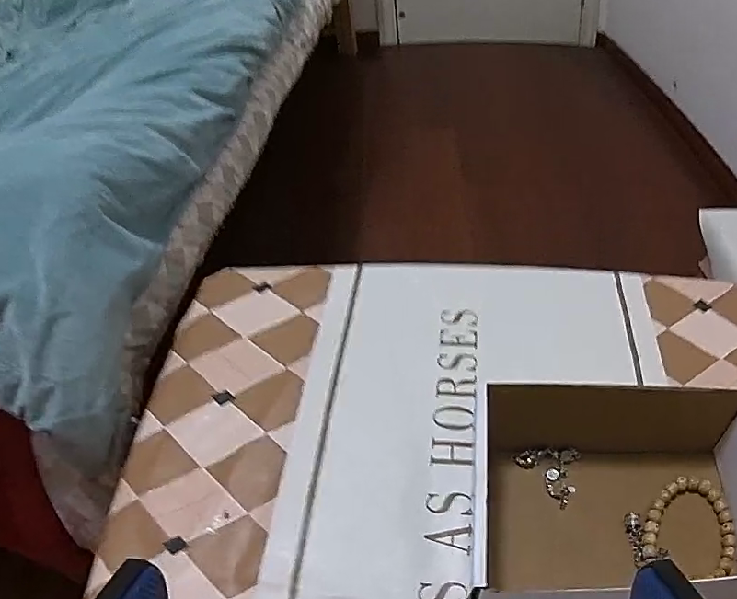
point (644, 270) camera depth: 114 centimetres
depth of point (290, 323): 46 centimetres
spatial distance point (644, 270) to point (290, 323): 96 centimetres
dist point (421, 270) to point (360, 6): 211 centimetres
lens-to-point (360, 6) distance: 219 centimetres
